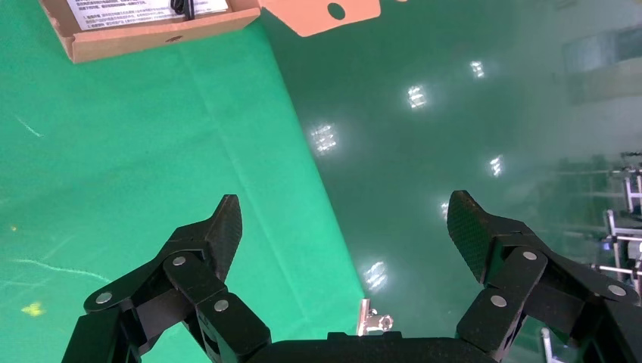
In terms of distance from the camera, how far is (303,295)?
1.438 ft

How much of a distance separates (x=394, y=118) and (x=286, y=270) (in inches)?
12.01

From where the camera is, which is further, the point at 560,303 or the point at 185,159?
the point at 185,159

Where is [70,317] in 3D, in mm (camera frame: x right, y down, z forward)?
(-224, 117, 290)

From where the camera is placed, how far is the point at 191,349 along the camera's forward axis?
1.145 ft

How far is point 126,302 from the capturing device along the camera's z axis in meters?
0.086

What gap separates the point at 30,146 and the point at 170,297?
27.7 cm

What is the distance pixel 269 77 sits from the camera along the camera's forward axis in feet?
1.351

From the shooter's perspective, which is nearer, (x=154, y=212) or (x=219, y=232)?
(x=219, y=232)

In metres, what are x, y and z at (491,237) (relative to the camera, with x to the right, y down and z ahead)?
(0.057, 0.018, 0.112)

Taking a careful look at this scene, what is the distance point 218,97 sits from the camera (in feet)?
1.221

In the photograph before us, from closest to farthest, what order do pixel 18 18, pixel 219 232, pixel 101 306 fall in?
pixel 101 306, pixel 219 232, pixel 18 18

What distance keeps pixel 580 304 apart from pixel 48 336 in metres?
0.373

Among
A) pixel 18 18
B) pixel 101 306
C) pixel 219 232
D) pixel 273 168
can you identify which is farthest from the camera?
pixel 273 168

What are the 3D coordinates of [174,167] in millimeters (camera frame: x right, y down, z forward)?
(-155, -19, 344)

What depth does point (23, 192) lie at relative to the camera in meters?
0.273

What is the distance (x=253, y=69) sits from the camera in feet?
1.305

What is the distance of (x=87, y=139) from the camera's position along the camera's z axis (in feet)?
0.982

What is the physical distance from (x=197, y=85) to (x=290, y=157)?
0.138 meters

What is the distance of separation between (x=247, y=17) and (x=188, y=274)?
13.21 inches

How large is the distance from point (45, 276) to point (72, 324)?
1.92 inches

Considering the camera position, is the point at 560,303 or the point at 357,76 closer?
the point at 560,303

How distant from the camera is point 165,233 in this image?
1.104ft
